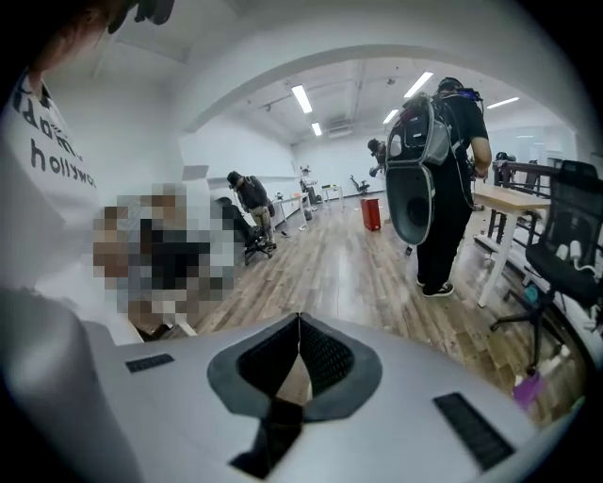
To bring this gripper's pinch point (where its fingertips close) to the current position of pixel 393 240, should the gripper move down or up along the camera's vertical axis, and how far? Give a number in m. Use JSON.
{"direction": "up", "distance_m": 0.122}

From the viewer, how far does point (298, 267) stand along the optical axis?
1.84m

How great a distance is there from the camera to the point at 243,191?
2.10m

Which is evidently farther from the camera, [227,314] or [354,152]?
[354,152]

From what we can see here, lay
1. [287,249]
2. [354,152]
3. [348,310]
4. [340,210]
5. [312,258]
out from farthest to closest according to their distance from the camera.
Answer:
[354,152]
[340,210]
[287,249]
[312,258]
[348,310]

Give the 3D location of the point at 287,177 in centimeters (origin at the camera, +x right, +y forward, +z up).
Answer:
(-44.1, 495.4, 247.3)

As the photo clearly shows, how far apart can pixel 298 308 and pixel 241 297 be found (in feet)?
2.37

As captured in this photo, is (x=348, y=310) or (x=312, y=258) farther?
(x=312, y=258)

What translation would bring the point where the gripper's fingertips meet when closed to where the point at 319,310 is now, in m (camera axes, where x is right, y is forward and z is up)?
(0.173, 1.006, -0.493)

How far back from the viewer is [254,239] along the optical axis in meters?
2.19

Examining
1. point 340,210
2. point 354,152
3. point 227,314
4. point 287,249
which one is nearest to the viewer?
point 227,314

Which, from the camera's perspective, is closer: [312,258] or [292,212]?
[312,258]

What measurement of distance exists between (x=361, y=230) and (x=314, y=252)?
3.284 feet

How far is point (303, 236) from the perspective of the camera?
289.5cm

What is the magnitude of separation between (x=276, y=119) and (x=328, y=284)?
471.0 cm

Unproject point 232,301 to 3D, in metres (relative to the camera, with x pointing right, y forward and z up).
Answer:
(-0.770, 1.477, -0.645)

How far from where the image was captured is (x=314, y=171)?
5490 millimetres

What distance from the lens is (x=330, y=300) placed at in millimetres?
1189

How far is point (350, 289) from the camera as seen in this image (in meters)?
1.25

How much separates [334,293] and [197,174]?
7.351 ft

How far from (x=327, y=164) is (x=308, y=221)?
10.187 feet

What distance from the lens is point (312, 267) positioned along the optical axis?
175.7cm

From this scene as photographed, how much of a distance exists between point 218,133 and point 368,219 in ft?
10.48

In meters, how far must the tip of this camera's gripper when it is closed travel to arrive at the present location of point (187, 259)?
0.21

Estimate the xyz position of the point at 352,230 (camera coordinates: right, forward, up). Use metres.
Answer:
(0.977, 2.522, 0.261)

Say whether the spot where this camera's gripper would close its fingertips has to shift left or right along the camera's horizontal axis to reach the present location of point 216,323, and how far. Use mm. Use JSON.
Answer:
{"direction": "left", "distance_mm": 825}

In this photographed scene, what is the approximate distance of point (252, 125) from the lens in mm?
3029
